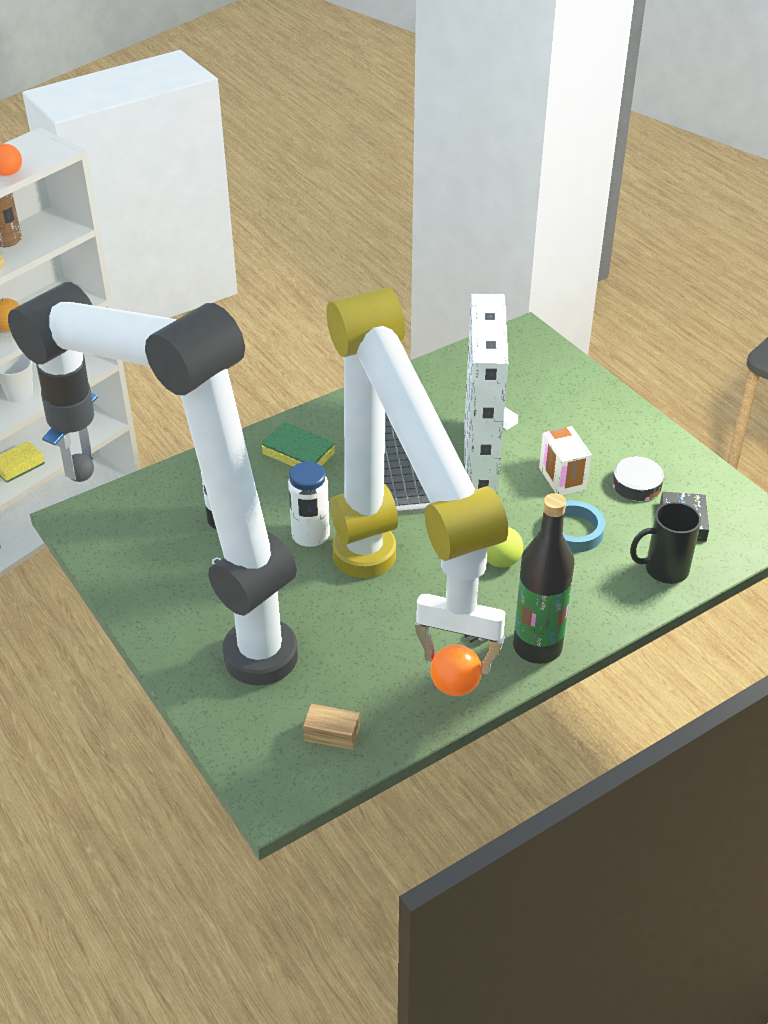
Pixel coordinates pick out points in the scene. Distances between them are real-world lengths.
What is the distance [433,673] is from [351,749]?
0.531ft

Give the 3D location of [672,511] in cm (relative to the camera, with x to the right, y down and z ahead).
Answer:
(46.0, -0.1, 209.3)

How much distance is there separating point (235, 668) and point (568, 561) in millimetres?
514

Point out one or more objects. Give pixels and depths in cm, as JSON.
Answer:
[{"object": "bottle", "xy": [544, 588], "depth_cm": 187.6}, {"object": "sponge", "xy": [297, 446], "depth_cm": 231.8}]

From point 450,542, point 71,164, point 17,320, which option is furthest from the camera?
point 71,164

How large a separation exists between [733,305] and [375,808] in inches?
83.86

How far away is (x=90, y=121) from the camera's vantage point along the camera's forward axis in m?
3.48

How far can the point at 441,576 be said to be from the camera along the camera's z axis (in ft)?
6.96

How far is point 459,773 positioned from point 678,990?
0.90m

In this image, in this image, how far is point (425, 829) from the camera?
8.817 ft

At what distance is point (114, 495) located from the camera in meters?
2.26

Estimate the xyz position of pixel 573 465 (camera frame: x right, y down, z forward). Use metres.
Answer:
(0.320, -0.079, 2.220)

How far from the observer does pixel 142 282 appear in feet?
12.70

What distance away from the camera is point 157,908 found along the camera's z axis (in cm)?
255.8

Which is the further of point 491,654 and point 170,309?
point 170,309

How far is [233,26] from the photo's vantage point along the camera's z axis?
5.57m

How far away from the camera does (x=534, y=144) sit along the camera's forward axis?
9.174 ft

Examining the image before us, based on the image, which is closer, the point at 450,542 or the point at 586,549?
the point at 450,542
